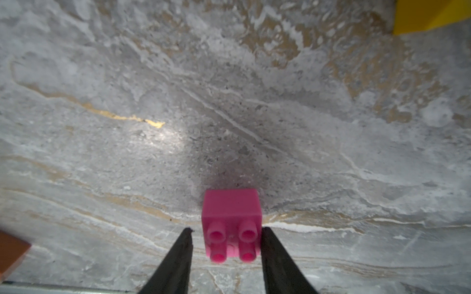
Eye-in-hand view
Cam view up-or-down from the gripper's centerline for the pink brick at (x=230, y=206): Up.
